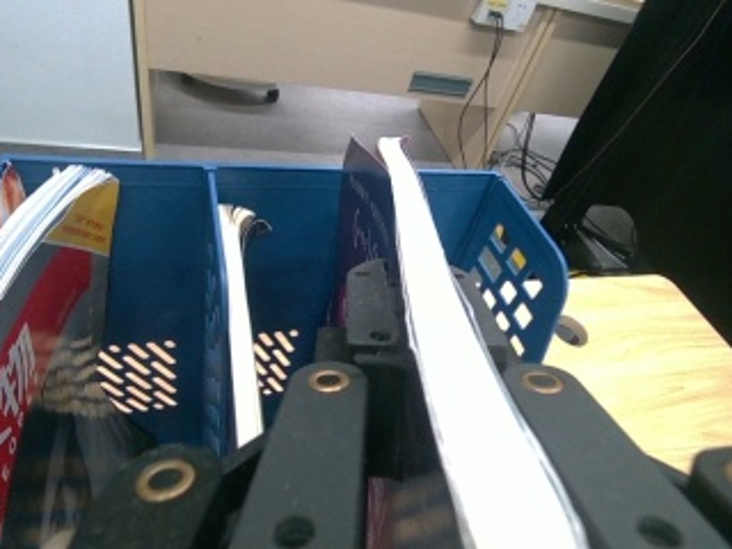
Query: I want the one farther from the camera, pixel <472, 62> or pixel <83, 454>.
Result: pixel <472, 62>
Query: Find the real distance, not the image one, between pixel <472, 62> and pixel <83, 454>. Report lengths in meters.
Result: 1.59
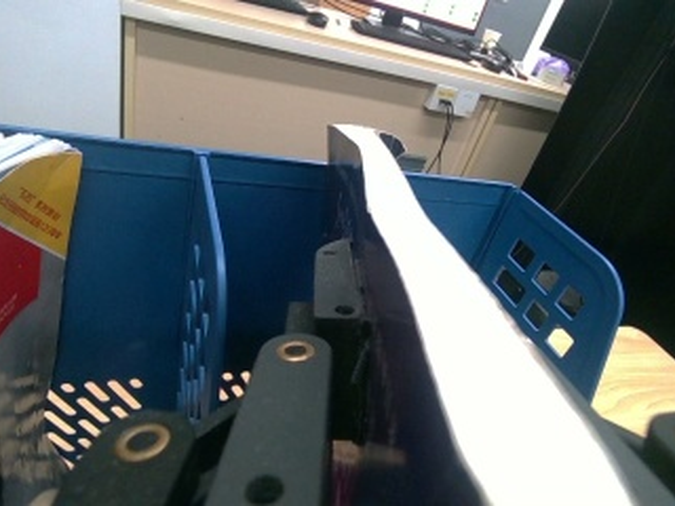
Query: I want the one farther from the camera, pixel <79, 76> or pixel <589, 239>.
Result: pixel <589, 239>
Query: Find the real distance, not the image one, between pixel <214, 36> and pixel <79, 76>. Report lengths in meters.
Result: 0.36
